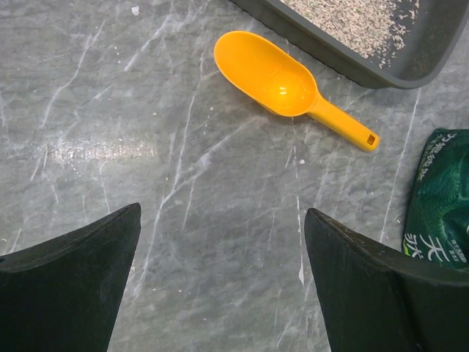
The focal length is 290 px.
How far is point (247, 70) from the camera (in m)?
0.303
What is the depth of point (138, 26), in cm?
31.6
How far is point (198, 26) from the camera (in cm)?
33.1
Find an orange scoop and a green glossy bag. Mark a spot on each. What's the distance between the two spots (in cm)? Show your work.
Orange scoop: pixel (259, 69), depth ≈ 31.0 cm
Green glossy bag: pixel (437, 221), depth ≈ 32.7 cm
Offset across the image ≈ 26.6 cm
Depth offset = 32.7 - 31.0 = 1.7 cm
Straight-line distance = √(offset across the image² + depth offset²) = √(26.6² + 1.7²) = 26.7 cm
